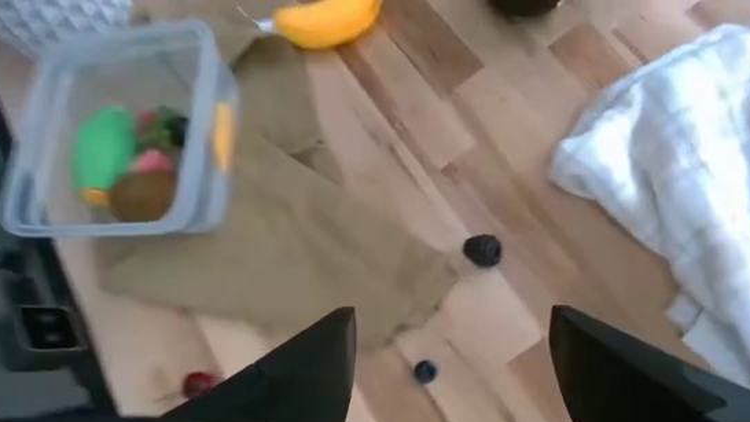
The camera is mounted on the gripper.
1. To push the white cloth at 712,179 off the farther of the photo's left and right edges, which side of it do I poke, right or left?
right
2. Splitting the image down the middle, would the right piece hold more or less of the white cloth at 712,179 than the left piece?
more
